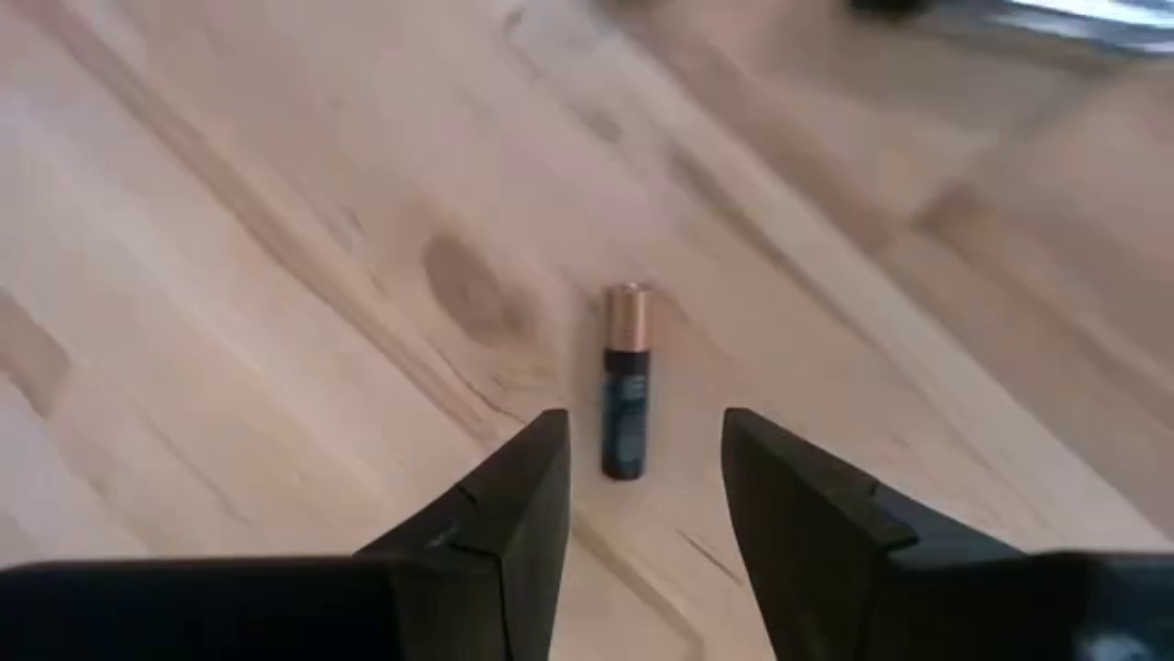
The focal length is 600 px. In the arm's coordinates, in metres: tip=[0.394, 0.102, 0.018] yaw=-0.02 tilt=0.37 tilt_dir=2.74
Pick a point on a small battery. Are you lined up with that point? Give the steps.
Small battery: at (624, 384)
Spot straight below the gripper: (682, 391)
Offset right in the picture ≈ -0.011 m
Offset up in the picture ≈ 0.002 m
Picture right, in the arm's axes = (cos(yaw), sin(yaw)) = (cos(-0.02), sin(-0.02)) = (1.000, -0.020)
Picture up, in the arm's axes = (-sin(yaw), cos(yaw)) = (0.020, 1.000)
Move = offset right · picture right + offset up · picture up = -0.011 · (1.000, -0.020) + 0.002 · (0.020, 1.000) = (-0.011, 0.002) m
New position = tip + move = (0.394, 0.102) + (-0.011, 0.002) = (0.383, 0.104) m
Length of the move = √((-0.011)² + 0.002²) = 0.011 m
Lined up (within 0.02 m)? 0.011 < 0.02, so yes
